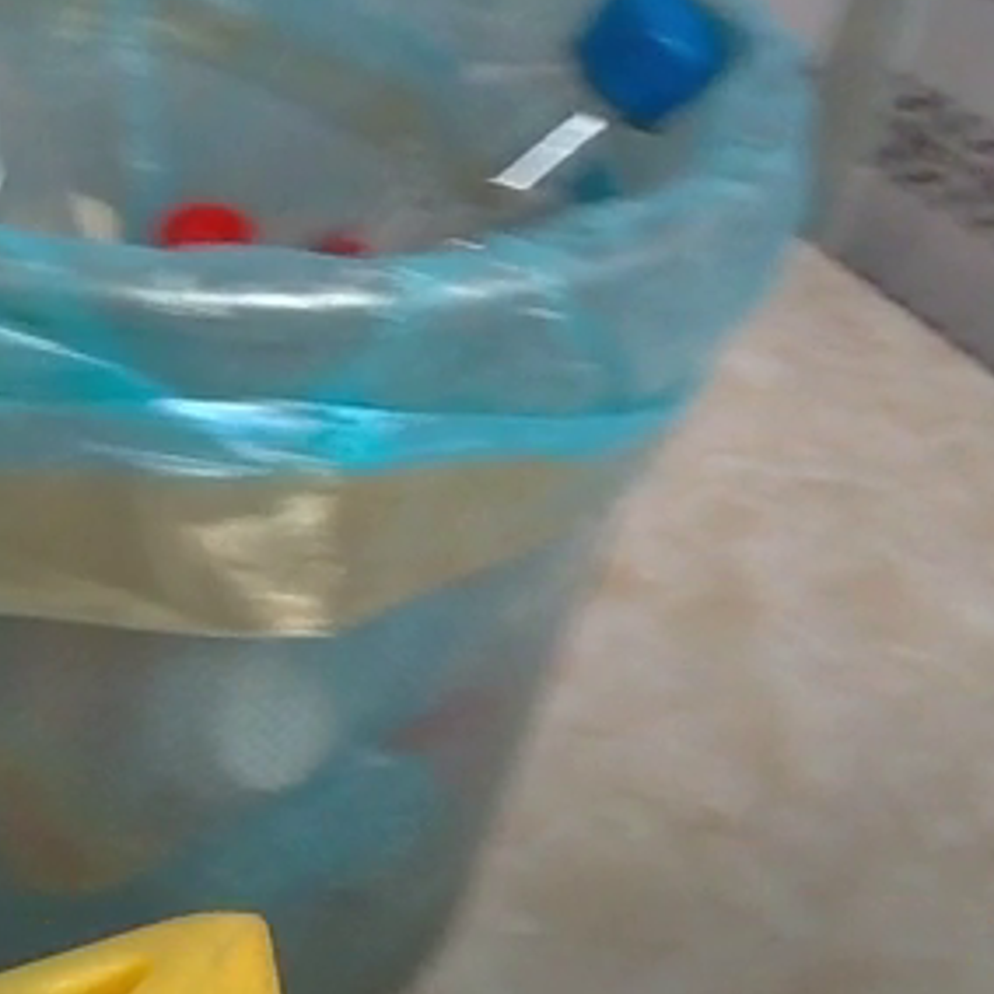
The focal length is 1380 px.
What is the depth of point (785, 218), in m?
0.259
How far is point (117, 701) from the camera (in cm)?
25.4
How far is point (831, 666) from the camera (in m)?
0.583
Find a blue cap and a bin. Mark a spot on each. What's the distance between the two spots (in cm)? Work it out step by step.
Blue cap: at (652, 47), depth ≈ 31.2 cm
Bin: at (117, 582), depth ≈ 19.8 cm
Difference in the image plane ≈ 13.8 cm
Depth difference = 31.2 − 19.8 = 11.4 cm
Straight-line distance = √(difference in the image plane² + depth difference²) = √(13.8² + 11.4²) = 17.9 cm
